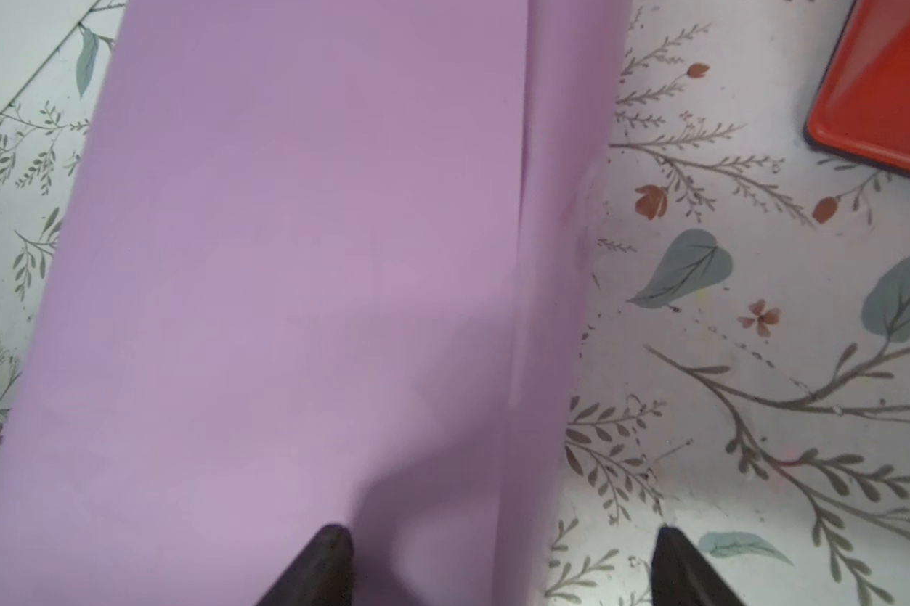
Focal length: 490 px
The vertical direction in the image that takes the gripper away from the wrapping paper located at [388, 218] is down.
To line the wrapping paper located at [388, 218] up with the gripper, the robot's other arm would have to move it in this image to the right.
